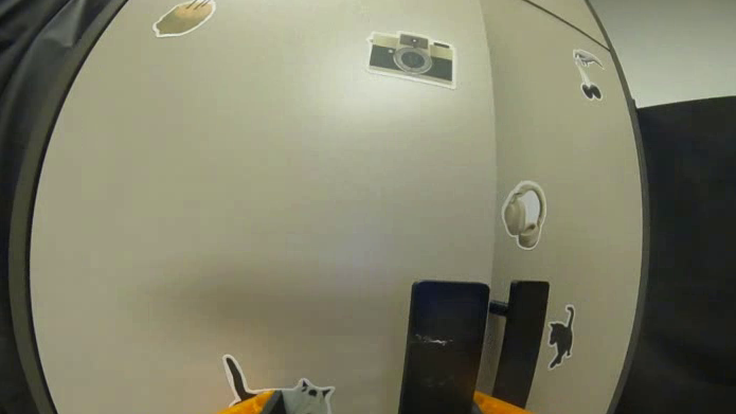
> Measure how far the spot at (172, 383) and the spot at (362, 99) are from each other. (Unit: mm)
193 mm
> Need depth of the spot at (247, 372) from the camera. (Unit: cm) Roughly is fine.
13 cm
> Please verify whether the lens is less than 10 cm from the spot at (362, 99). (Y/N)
N
